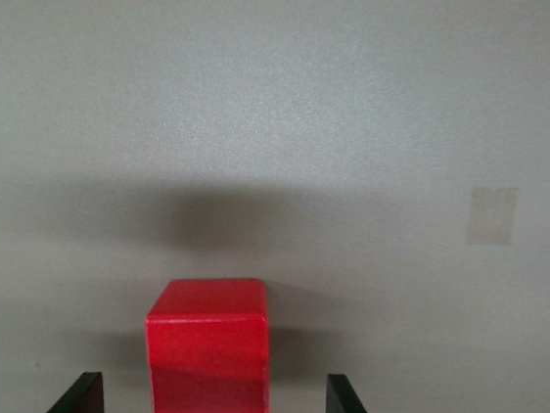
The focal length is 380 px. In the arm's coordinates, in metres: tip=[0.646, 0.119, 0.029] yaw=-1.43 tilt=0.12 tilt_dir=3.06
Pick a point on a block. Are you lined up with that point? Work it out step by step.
Block: at (208, 349)
Going straight down, the gripper lands at: (216, 382)
Offset right in the picture ~ -0.001 m
Offset up in the picture ~ 0.020 m
Picture right, in the arm's axes = (cos(yaw), sin(yaw)) = (cos(-1.43), sin(-1.43)) = (0.140, -0.990)
Picture up, in the arm's axes = (-sin(yaw), cos(yaw)) = (0.990, 0.140)
Move = offset right * picture right + offset up * picture up = -0.001 * (0.140, -0.990) + 0.020 * (0.990, 0.140) = (0.020, 0.004) m
Goal = tip + move = (0.646, 0.119) + (0.020, 0.004) = (0.666, 0.123) m
Distance to move = sqrt(0.020**2 + 0.004**2) = 0.02040 m
Lined up (within 0.02 m)? 0.02040 >= 0.02, so no
